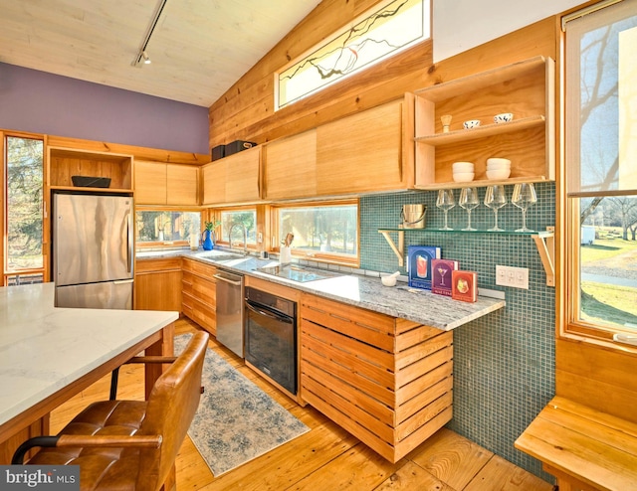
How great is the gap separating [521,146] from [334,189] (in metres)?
1.17

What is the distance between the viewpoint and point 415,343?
1.76 metres

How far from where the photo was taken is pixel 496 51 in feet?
5.84

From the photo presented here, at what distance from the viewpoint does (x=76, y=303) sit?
348cm

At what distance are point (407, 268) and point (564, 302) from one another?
901mm

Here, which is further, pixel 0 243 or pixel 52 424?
pixel 0 243

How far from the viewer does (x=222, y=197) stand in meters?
3.97

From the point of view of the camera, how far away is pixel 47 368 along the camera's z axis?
3.29 feet

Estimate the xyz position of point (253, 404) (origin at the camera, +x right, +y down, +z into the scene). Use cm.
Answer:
(-48, 116, 238)

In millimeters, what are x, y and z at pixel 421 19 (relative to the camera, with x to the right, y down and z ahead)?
(683, -1501, 2164)

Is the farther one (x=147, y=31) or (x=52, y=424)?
(x=147, y=31)

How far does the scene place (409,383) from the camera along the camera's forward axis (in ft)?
5.69

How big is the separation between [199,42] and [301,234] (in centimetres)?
223

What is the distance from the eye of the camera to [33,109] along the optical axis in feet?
12.1

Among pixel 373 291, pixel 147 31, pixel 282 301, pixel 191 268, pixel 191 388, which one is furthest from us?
pixel 191 268

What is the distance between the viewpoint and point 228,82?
13.9 ft

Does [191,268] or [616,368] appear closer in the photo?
[616,368]

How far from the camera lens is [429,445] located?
1.94 m

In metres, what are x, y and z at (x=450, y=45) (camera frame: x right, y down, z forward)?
(0.79, -1.20, 1.96)

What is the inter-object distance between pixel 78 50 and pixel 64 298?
102 inches

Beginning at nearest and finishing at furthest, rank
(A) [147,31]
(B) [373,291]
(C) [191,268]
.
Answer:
1. (B) [373,291]
2. (A) [147,31]
3. (C) [191,268]

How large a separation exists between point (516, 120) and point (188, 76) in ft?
12.6

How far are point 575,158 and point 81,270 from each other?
4.29 meters
